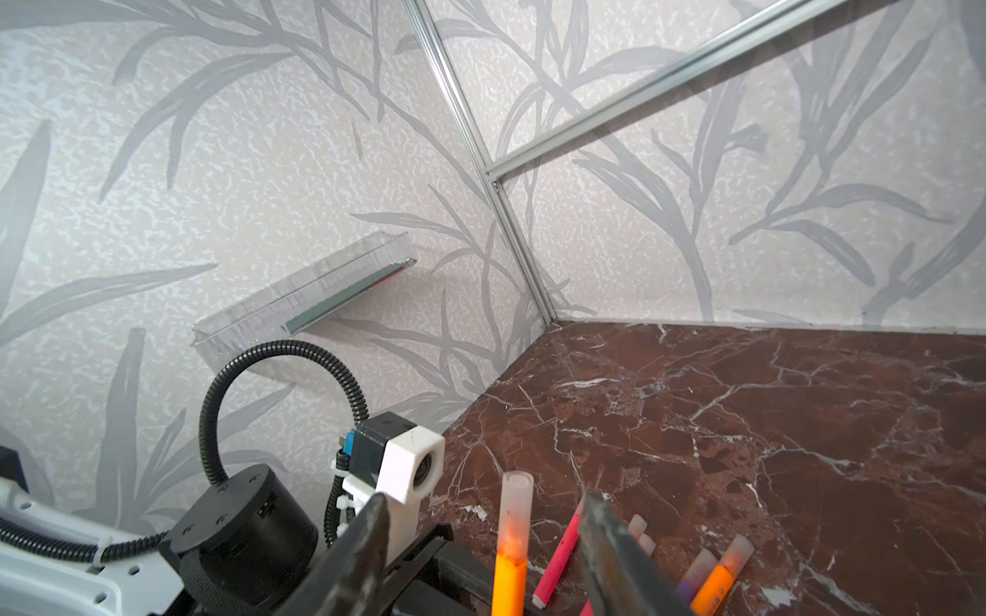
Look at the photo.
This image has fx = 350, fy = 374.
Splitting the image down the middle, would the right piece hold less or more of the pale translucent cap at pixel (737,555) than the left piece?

More

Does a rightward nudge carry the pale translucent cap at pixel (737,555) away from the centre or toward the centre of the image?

Away from the centre

